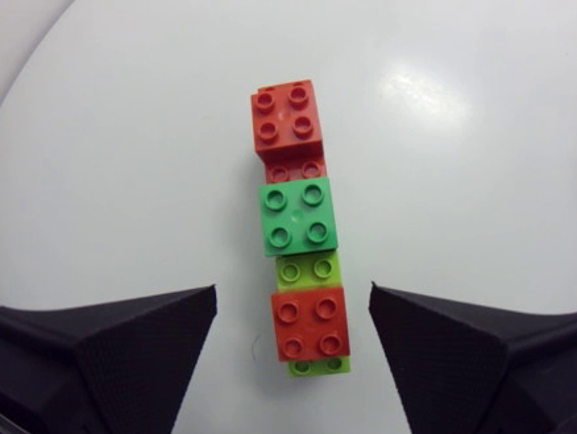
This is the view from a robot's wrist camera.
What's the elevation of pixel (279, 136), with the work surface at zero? 3.0 inches
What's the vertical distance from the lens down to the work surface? 7.9 inches
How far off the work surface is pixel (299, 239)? 3.0 inches
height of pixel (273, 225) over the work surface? 3.0 inches
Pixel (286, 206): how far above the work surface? 3.0 inches
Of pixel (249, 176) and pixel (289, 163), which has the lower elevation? Pixel (249, 176)
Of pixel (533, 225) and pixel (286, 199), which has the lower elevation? Pixel (533, 225)
